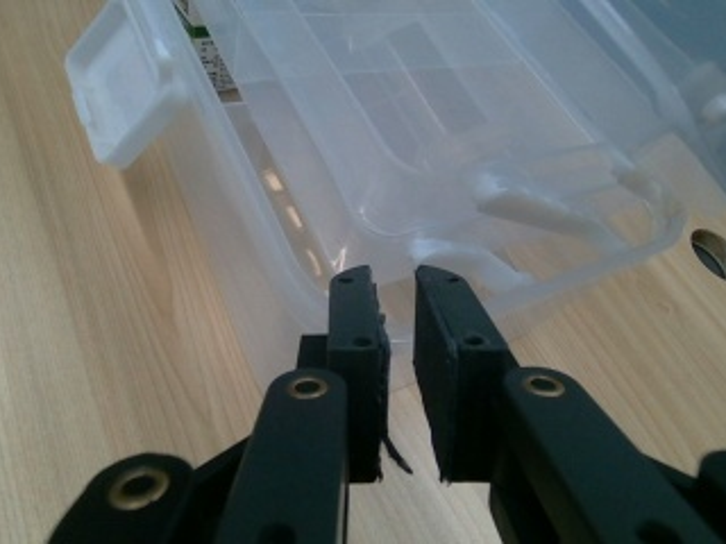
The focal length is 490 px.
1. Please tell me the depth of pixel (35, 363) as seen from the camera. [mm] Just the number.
198
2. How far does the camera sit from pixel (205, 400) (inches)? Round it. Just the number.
8
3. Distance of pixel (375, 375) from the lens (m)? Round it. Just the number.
0.08
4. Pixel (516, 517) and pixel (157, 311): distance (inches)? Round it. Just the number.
8
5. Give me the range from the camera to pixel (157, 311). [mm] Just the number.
226
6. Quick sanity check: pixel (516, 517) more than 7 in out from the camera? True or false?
false
